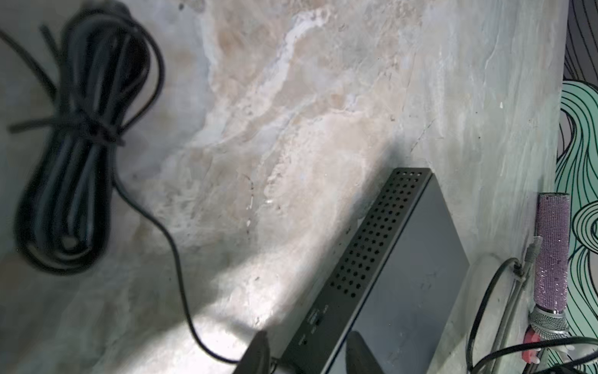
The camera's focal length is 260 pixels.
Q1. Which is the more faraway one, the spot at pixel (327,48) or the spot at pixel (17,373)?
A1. The spot at pixel (327,48).

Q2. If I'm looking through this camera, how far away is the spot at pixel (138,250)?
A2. About 90 millimeters.

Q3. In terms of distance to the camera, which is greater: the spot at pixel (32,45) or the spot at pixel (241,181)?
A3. The spot at pixel (241,181).

